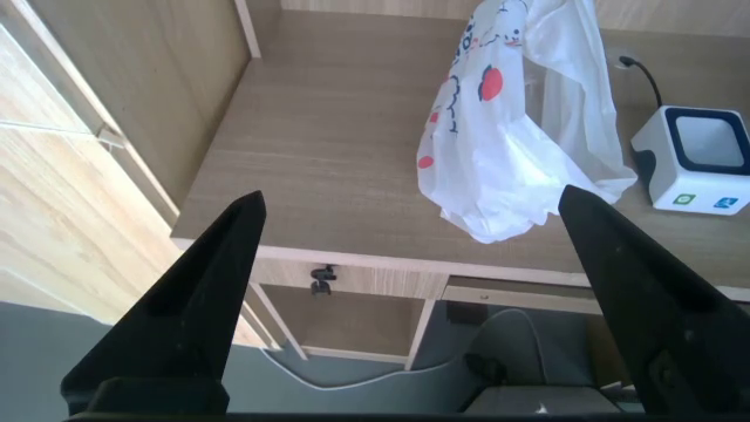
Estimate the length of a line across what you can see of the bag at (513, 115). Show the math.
Real size: about 23.5 cm
Edge pixels: (421, 138), (610, 92)
Size in pixels = sqrt((610 - 421)^2 + (138 - 92)^2) = 195 px
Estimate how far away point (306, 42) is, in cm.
63.8
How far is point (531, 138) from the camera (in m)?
0.299
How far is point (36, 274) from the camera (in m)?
0.770
